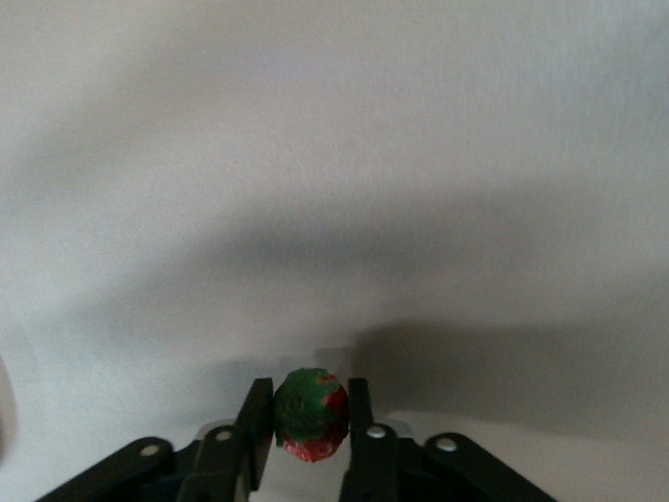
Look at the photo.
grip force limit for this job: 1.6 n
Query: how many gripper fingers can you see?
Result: there are two gripper fingers.
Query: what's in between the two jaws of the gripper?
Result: a red and green strawberry
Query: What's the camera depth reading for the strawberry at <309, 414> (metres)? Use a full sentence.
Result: The range from the camera to the strawberry at <309, 414> is 0.142 metres.
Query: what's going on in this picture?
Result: a black gripper is holding a strawberry with a green top in front of a plain, pale grey surface with soft shadows.
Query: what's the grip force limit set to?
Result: 1.6 n
